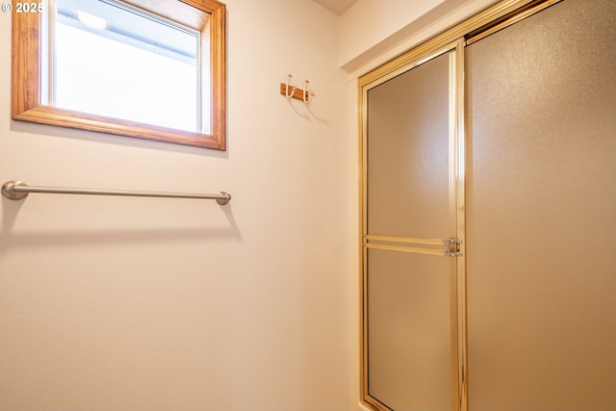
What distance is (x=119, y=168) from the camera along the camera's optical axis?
958 mm

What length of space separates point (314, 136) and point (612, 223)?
1.18m

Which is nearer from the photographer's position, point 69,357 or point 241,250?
point 69,357

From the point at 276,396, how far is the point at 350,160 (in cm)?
130

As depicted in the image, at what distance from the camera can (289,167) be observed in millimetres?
1370

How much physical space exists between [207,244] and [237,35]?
949 millimetres

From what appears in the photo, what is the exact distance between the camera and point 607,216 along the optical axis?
31.4 inches

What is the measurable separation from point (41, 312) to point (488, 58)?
71.3 inches

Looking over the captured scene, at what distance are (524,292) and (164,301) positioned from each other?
1.34 metres

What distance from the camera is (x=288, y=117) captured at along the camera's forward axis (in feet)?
4.50

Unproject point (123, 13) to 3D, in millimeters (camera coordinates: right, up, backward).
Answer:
(-745, 775, -1084)

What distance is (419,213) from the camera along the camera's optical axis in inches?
50.1

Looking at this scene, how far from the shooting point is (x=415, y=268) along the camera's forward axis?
1284mm

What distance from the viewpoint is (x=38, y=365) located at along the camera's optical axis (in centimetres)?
83

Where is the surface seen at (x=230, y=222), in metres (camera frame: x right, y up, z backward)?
(-0.34, -0.08, -1.19)

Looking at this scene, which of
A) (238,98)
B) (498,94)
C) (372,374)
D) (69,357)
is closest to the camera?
(69,357)

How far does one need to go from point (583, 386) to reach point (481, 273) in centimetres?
41

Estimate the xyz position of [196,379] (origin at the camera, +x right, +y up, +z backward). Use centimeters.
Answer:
(-45, -71, -109)

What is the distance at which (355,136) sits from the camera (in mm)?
1589

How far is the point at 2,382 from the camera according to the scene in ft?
2.57

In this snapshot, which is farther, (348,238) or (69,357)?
(348,238)

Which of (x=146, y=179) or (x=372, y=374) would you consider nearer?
(x=146, y=179)

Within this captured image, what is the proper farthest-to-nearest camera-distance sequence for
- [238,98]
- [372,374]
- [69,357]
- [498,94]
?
1. [372,374]
2. [238,98]
3. [498,94]
4. [69,357]
